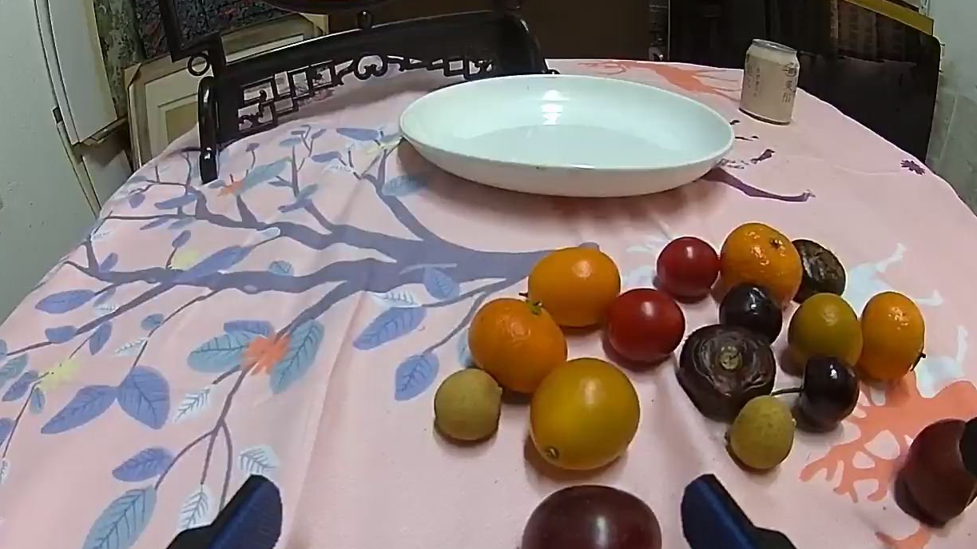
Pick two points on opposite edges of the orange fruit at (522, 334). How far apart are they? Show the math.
Physical span ≈ 3.2 cm
Endpoints: (485, 370), (547, 311)
Span in pixels = √((547 - 485)² + (370 - 311)²) = 86 px
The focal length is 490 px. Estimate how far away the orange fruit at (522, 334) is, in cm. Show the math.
Depth = focal length × physical span / span in pixels = 490 × 3.2 / 86 = 18.2 cm
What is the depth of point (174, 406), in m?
0.19
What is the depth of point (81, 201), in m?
0.99
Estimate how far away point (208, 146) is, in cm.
39.7
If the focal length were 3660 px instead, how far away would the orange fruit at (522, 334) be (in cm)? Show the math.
Depth = focal length × physical span / span in pixels = 3660 × 3.2 / 86 = 136.2 cm
